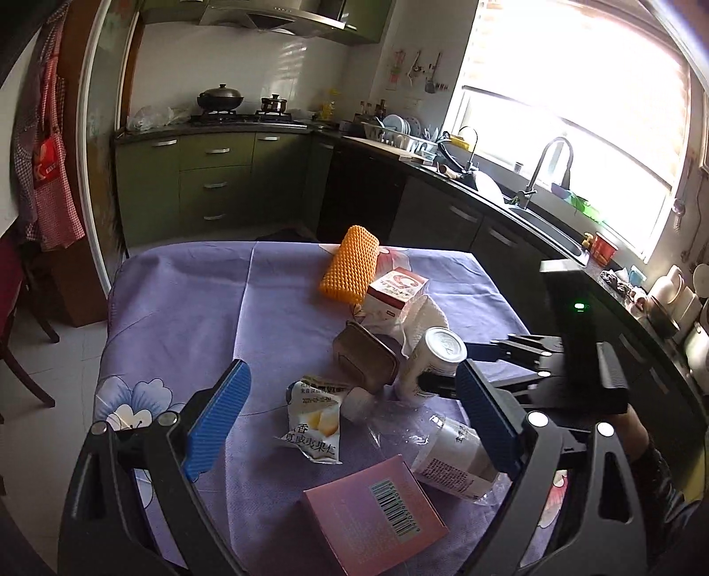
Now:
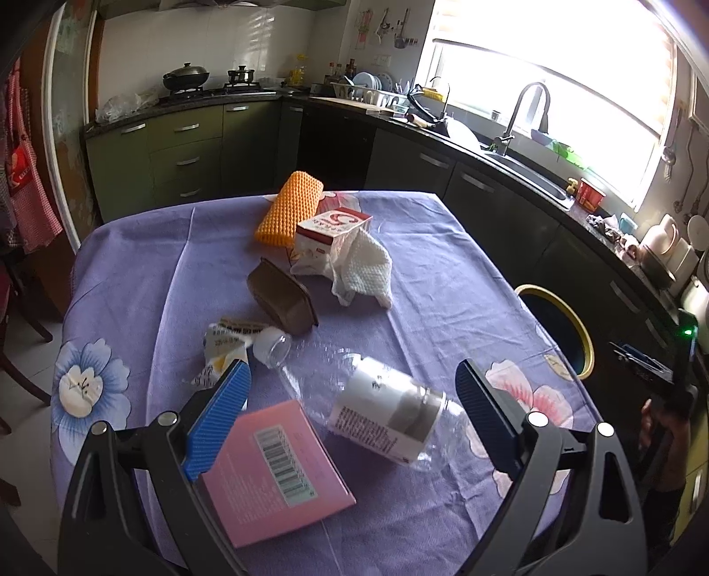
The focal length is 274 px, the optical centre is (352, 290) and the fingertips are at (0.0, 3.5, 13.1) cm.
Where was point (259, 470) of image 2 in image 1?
[375, 516]
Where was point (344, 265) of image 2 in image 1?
[410, 328]
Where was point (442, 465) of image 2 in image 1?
[492, 500]
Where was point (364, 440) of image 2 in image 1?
[445, 483]
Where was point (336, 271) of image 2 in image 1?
[405, 334]
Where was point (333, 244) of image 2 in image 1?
[403, 309]
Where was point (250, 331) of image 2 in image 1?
[333, 389]
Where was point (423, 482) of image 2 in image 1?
[478, 515]
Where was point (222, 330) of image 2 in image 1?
[310, 388]
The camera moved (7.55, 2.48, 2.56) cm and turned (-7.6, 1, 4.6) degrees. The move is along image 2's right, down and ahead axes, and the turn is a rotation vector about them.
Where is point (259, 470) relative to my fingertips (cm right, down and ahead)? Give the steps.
Match in image 1: (375, 516)
Lens distortion: too large to triangulate
Depth by eye: about 12.3 cm
Right of the camera: about -5.2 cm
Down from the camera: about 10.1 cm
From the fingertips = (right, down, depth) - fingertips = (-5.2, 10.1, 12.3) - (0.0, 3.5, 13.1) = (-5.2, 6.6, -0.8) cm
Between the fingers? no
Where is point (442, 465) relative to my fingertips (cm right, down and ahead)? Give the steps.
Match in image 1: (492, 500)
Lens distortion: too large to triangulate
Depth by eye: about 18.3 cm
Right of the camera: about 7.4 cm
Down from the camera: about 14.5 cm
From the fingertips = (right, down, depth) - fingertips = (7.4, 14.5, 18.3) - (0.0, 3.5, 13.1) = (7.4, 11.0, 5.2) cm
Between the fingers? no
